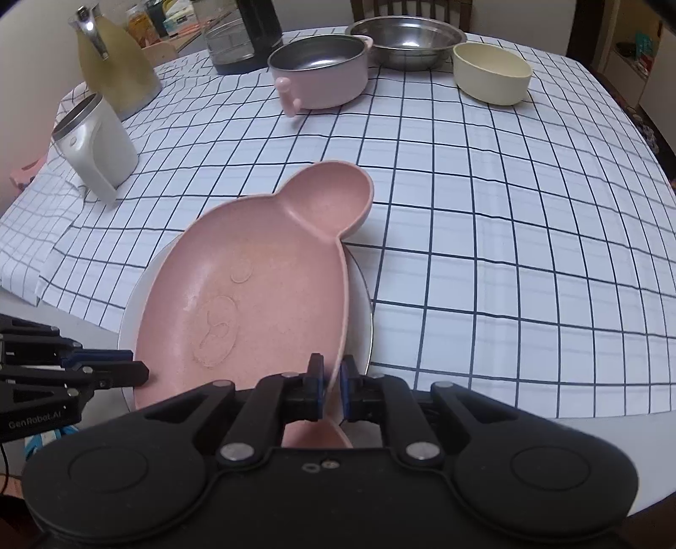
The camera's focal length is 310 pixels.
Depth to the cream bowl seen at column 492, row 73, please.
270 mm

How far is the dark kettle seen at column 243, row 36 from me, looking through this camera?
381 mm

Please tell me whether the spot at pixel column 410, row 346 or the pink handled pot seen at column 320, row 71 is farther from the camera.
the pink handled pot seen at column 320, row 71

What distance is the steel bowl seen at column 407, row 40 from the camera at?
399 mm

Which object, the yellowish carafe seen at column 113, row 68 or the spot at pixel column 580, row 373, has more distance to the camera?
the yellowish carafe seen at column 113, row 68

